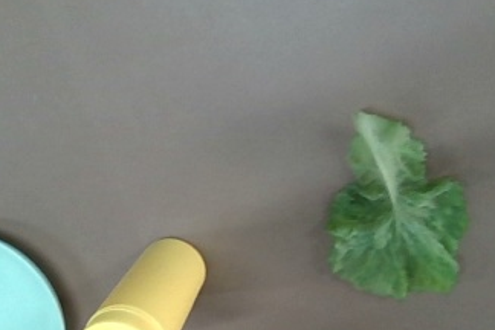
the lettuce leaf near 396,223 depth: 49.4 centimeters
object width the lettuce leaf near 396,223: 11.1 centimeters
